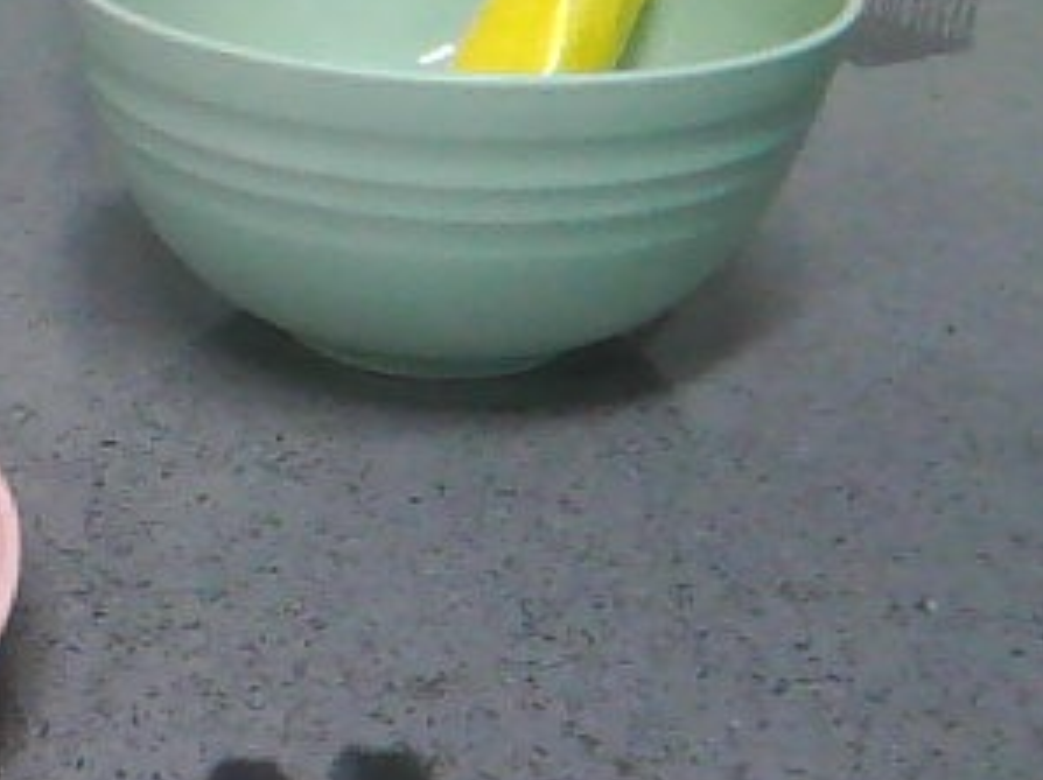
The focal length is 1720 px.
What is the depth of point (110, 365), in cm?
45.1
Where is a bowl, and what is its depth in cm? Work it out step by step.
Pixel: (425, 218)
Edge pixels: (106, 129), (806, 129)
Size in the image = 806 - 106 = 700 px
Actual size ~ 16.2 cm
Distance = focal length * actual size / size in the image = 1720 * 16.2 / 700 = 39.8 cm
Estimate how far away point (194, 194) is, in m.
0.394
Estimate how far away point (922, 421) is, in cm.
44.3
